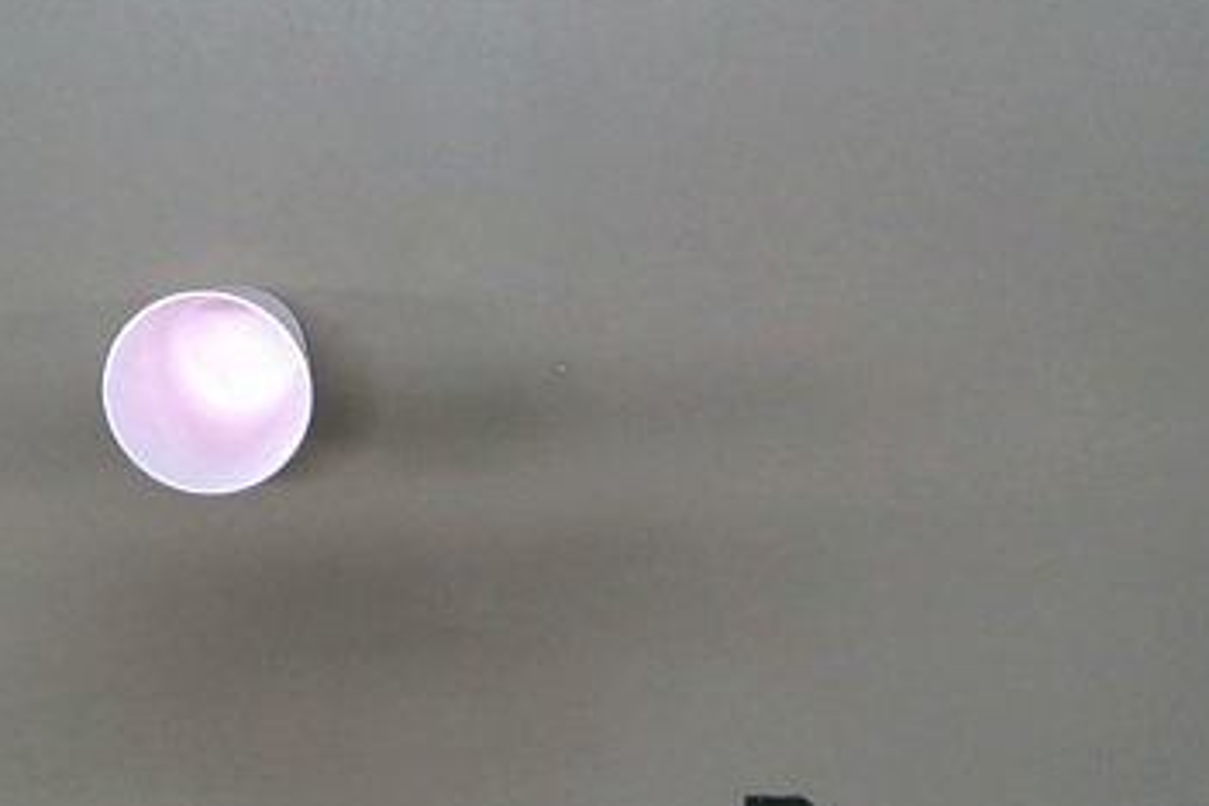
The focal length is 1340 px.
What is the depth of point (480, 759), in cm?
59.9
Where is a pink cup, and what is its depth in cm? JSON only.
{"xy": [208, 373], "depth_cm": 55.9}
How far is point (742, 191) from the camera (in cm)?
55.6
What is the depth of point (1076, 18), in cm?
54.5
